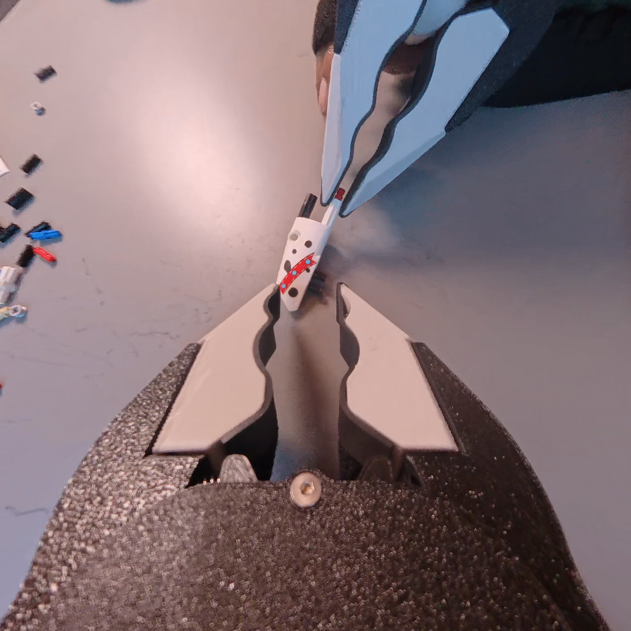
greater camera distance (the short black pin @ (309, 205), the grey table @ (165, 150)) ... the grey table
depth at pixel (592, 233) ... 17 cm
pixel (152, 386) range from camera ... 8 cm
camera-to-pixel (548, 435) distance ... 14 cm
